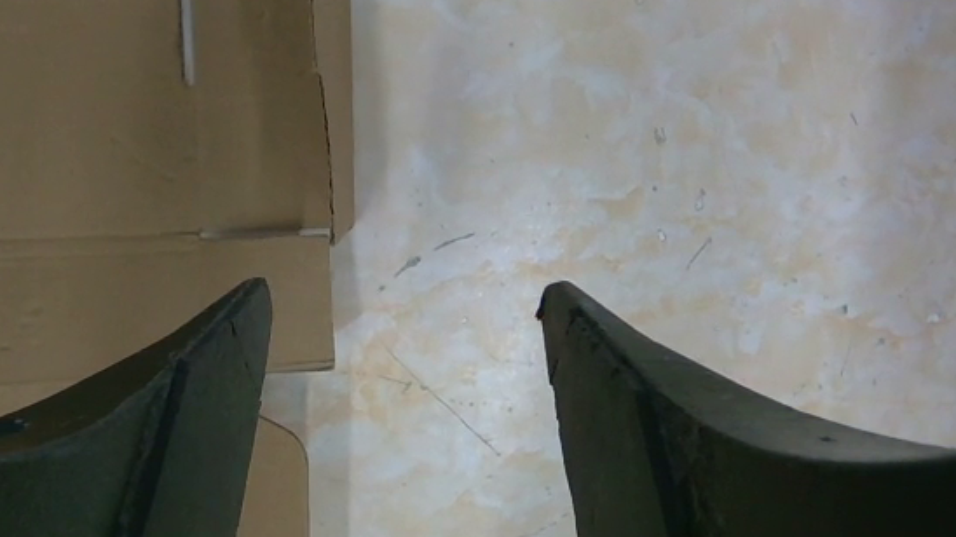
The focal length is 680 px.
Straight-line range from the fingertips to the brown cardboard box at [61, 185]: 7 inches.
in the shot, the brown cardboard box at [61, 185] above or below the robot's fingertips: Above.
